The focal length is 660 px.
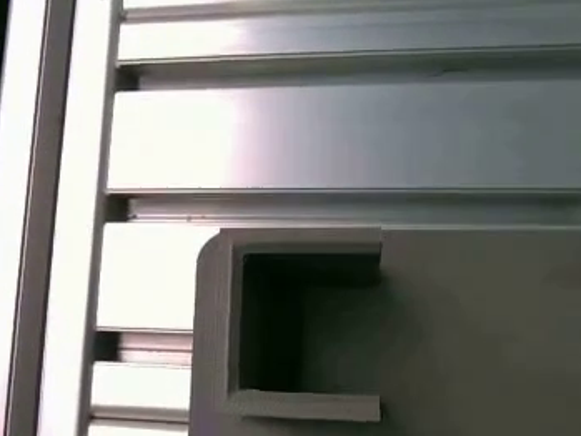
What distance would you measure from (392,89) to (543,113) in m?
0.040

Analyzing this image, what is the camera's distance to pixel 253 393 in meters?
0.126

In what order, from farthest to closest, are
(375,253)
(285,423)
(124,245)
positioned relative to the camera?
1. (124,245)
2. (285,423)
3. (375,253)

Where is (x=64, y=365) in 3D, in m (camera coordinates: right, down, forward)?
(-0.062, 0.040, 0.174)

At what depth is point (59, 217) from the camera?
18.4 cm

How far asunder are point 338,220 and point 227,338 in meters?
0.064

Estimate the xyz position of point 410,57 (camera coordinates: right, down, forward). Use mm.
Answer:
(32, -43, 189)

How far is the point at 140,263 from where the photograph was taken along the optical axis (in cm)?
18.0

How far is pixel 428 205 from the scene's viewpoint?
0.588ft

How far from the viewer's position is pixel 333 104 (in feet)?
0.617

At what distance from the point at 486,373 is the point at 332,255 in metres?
0.055

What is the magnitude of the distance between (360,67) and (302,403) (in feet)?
0.340

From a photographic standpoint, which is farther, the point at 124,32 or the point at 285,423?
the point at 124,32

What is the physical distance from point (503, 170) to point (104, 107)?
0.367ft

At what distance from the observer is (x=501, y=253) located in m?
0.167

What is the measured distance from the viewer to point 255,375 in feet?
0.451

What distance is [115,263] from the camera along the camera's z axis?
18.1cm

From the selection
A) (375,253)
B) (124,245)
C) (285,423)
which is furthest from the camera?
(124,245)

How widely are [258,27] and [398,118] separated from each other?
4.8 cm

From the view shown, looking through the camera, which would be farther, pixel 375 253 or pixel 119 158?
pixel 119 158

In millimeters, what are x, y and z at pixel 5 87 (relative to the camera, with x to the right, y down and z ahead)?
(-84, -38, 194)

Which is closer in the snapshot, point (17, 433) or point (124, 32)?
point (17, 433)

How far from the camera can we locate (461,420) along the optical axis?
0.517 feet
